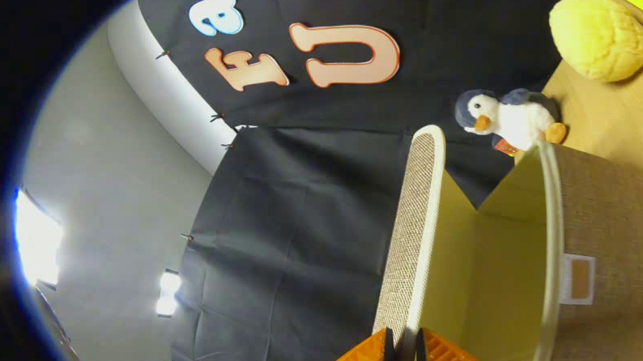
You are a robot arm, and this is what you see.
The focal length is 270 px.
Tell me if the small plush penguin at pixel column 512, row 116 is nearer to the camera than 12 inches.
no
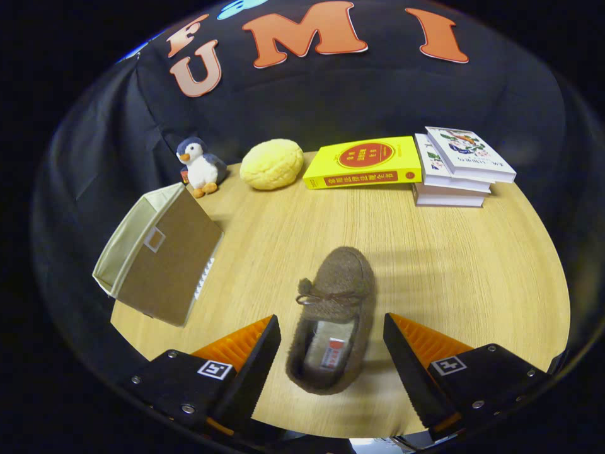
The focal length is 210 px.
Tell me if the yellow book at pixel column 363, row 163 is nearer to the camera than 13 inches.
no
